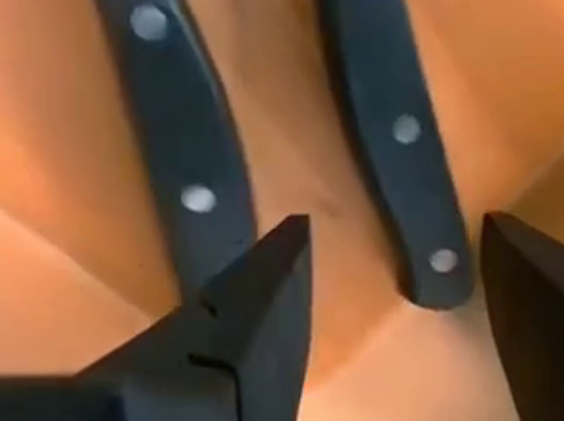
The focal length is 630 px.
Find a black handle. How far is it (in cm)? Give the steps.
Pixel: (376, 70)
Edges: (345, 127), (429, 105)
Size in pixels = √((429 - 345)² + (127 - 105)²) = 87 px
Real size ≈ 2.0 cm
Distance = focal length × real size / size in pixels = 630 × 2.0 / 87 = 14.5 cm
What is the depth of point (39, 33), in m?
0.124
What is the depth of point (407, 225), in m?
0.150
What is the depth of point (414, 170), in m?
0.147
